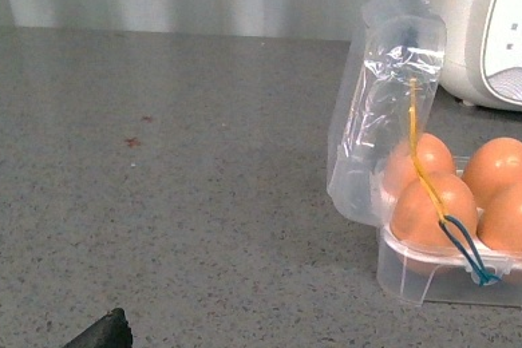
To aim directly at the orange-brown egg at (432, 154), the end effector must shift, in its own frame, down.
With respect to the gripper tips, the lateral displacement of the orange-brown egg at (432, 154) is 61 mm to the right.
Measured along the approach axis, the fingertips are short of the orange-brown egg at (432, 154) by 184 mm.
